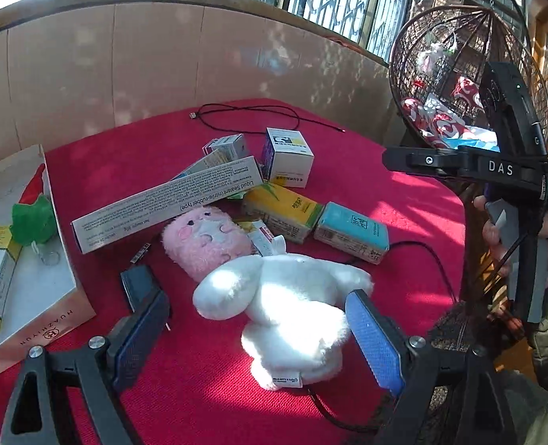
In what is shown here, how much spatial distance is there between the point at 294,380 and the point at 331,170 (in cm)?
32.3

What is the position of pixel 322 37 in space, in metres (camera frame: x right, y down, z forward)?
(0.189, -0.667, 0.690)

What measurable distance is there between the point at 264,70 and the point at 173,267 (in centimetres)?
62.1

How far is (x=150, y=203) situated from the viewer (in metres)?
0.174

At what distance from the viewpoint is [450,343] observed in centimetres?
15.8

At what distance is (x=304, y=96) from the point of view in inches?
32.28

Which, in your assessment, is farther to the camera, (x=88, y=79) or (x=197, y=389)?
(x=88, y=79)

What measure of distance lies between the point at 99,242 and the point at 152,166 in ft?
0.566

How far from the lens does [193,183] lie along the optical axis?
0.191 metres

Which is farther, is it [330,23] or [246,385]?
[330,23]

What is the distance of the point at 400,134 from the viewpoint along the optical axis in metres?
1.809

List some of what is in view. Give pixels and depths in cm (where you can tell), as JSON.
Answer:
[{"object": "red-green plush chili", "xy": [33, 212]}, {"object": "wicker hanging chair", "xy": [458, 73]}, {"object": "pink plush", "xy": [206, 242], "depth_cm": 16.9}, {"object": "white tray", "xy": [41, 311]}, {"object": "white plush toy", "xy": [283, 303], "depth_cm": 13.0}, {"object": "long grey sealant box", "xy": [168, 202], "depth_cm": 18.1}]

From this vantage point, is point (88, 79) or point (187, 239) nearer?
point (187, 239)

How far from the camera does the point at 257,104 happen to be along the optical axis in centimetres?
57.9

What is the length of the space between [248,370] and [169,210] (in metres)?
0.134

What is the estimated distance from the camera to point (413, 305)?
0.209 m

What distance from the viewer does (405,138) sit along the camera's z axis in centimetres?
177.0

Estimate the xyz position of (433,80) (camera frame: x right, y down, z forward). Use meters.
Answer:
(1.074, -0.925, 1.156)
